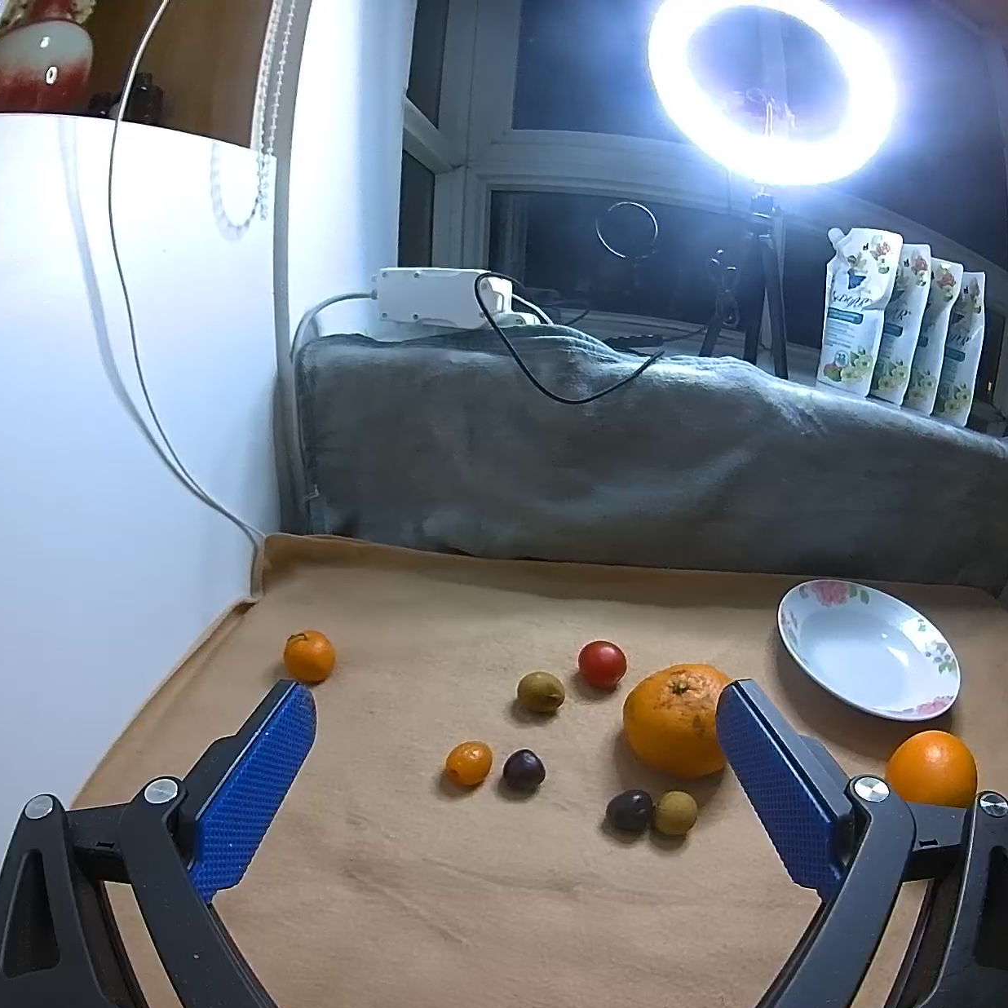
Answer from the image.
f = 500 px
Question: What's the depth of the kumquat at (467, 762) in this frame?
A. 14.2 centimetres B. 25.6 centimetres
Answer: B

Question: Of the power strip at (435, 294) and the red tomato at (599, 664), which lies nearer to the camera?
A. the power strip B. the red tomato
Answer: B

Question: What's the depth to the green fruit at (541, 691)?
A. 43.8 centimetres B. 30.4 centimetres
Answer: B

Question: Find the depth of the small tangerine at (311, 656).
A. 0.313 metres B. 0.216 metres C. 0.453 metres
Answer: A

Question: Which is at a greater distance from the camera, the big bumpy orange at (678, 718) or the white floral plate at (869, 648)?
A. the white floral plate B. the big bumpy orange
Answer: A

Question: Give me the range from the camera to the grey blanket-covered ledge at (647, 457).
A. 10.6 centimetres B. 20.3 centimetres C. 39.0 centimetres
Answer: C

